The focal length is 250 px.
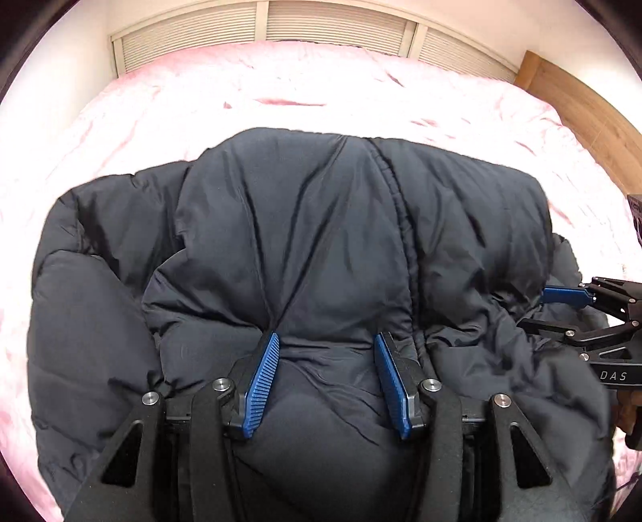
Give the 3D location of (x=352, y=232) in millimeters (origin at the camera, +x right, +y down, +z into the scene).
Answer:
(13, -19, 117)

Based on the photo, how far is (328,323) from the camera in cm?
11.1

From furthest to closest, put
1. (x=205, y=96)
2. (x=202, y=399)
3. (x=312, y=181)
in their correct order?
(x=205, y=96)
(x=312, y=181)
(x=202, y=399)

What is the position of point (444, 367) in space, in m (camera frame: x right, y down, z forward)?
(0.061, 0.048, 0.111)

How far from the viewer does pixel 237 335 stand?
10.7cm

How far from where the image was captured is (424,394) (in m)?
0.065

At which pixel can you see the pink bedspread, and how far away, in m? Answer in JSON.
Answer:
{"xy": [280, 92], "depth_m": 0.329}

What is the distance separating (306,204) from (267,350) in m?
0.070

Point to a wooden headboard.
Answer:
(578, 96)

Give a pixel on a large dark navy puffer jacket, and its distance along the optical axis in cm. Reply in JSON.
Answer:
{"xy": [304, 224], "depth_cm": 11.6}

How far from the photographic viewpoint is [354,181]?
0.399 feet

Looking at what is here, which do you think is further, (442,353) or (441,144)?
(441,144)

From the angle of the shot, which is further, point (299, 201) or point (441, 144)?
point (441, 144)

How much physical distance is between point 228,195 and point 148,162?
189 mm

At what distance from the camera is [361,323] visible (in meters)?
0.114

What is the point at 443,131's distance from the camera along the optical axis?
1.111ft

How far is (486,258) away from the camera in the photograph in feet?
0.401

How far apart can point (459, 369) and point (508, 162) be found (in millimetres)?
465

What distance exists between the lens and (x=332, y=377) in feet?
0.329

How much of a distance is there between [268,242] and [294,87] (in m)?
0.402
